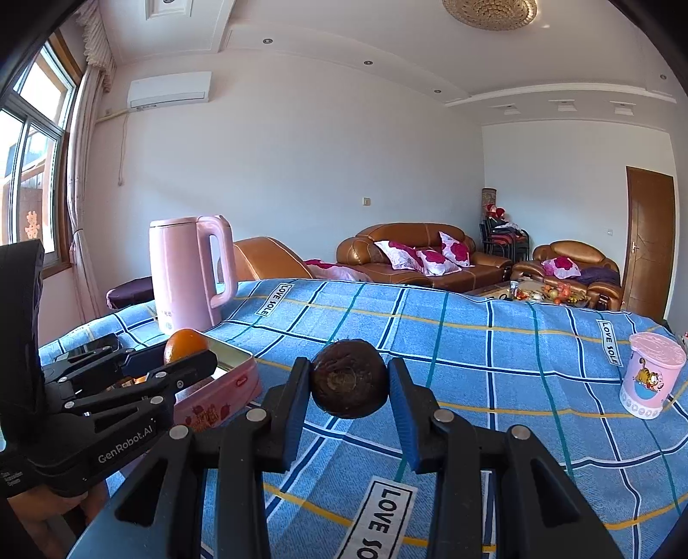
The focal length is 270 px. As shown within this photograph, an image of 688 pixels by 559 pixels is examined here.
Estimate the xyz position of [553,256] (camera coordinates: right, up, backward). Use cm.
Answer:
(277.3, 53.3, -273.4)

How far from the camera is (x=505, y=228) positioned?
3.282 metres

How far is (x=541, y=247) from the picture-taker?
9.791ft

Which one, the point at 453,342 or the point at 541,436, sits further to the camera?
the point at 453,342

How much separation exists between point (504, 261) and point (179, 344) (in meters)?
3.566

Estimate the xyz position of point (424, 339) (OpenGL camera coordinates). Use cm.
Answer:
(11.1, -6.3, -36.3)

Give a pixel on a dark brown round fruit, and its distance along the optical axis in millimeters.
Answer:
[349, 379], 109 millimeters

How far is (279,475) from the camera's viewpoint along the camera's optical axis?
0.568ft

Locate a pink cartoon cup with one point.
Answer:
[649, 381]

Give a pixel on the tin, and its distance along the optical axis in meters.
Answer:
[228,383], 0.237 meters

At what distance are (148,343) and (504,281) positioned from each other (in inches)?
135.70

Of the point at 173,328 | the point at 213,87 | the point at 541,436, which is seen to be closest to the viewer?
the point at 541,436

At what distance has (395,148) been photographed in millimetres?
2834

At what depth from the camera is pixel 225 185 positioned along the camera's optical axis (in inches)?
79.68

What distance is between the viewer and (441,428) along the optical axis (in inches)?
2.71

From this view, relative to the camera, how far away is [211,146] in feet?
6.075

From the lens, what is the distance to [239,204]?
2.133m

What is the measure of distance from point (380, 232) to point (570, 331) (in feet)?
8.245

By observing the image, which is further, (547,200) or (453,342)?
(547,200)

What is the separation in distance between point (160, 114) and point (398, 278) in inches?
103.12
